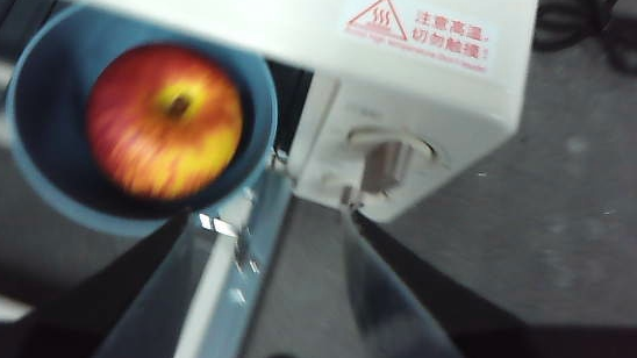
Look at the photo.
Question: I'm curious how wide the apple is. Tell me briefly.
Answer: The apple measures 69 mm across.

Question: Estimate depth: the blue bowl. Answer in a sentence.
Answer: The camera sees the blue bowl at a depth of 258 mm.

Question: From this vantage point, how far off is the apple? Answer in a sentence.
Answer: The range from the camera to the apple is 228 mm.

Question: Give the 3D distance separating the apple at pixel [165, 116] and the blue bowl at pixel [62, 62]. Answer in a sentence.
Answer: The actual distance between the apple at pixel [165, 116] and the blue bowl at pixel [62, 62] is close to 69 mm.

